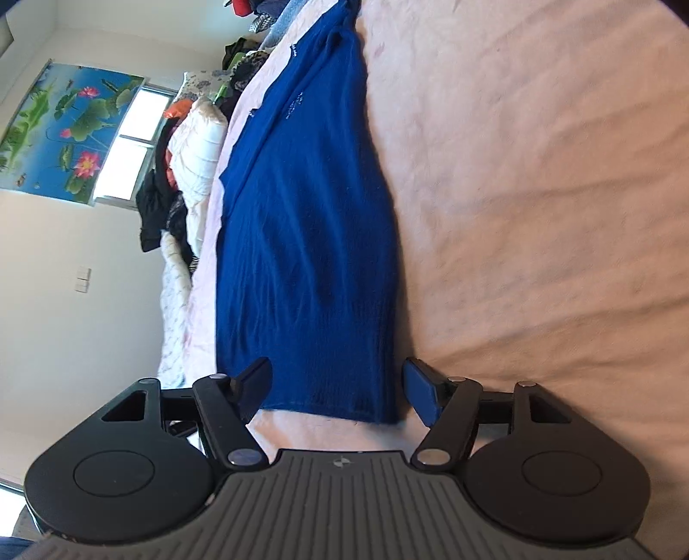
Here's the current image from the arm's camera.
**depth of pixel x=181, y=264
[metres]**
About 1.077 metres from the camera.

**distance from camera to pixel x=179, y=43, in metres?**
Somewhere near 2.046 metres.

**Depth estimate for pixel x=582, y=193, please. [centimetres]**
Roughly 9.0 centimetres from the viewpoint.

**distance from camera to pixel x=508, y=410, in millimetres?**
It's roughly 81 millimetres from the lens.

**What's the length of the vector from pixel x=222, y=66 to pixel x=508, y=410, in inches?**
My estimate is 123.2 inches.

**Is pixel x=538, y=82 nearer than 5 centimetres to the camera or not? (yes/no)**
No

